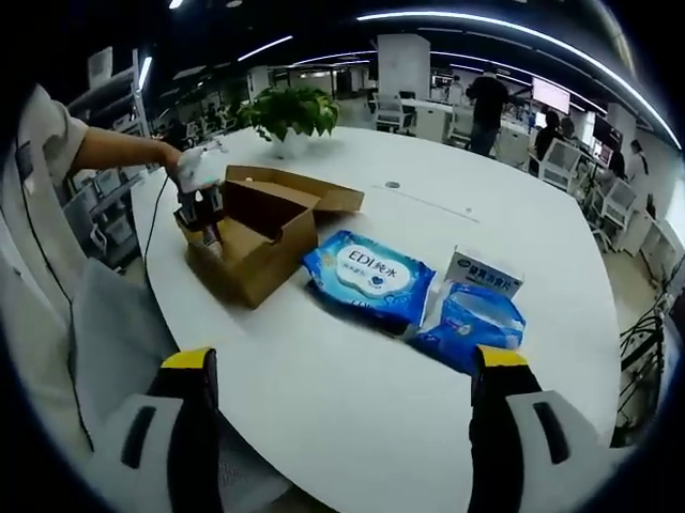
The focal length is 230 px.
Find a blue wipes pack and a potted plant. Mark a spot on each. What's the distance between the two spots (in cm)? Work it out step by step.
Blue wipes pack: at (360, 273), depth ≈ 30.8 cm
Potted plant: at (286, 114), depth ≈ 64.5 cm
Offset in the image plane ≈ 54.2 cm
Depth offset = 64.5 - 30.8 = 33.7 cm
Total distance = √(offset in the image plane² + depth offset²) = √(54.2² + 33.7²) = 63.8 cm
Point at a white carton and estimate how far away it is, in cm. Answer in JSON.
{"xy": [469, 267], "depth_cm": 28.8}
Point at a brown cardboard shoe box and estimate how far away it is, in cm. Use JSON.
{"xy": [268, 229], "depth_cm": 44.6}
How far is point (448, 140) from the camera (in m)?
2.62
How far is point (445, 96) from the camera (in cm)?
390.2
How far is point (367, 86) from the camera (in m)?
4.60
